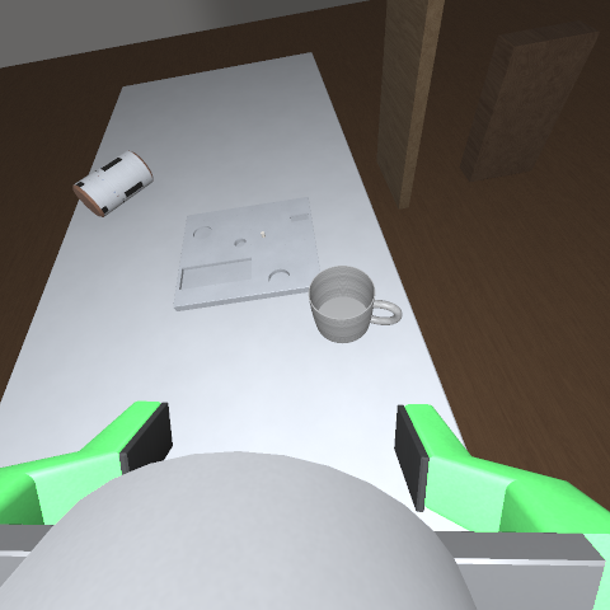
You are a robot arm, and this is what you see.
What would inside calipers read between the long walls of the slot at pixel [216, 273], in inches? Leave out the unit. 1.7
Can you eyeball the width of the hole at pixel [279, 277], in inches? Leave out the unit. 1.2
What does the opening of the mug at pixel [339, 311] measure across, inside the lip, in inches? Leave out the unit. 3.0
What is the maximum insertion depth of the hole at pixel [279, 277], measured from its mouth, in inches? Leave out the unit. 0.3
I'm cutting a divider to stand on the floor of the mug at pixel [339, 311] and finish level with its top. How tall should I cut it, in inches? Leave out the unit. 2.4
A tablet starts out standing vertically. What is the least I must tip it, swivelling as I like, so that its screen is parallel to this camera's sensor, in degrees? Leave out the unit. 55
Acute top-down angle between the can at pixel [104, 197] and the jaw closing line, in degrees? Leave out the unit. 55
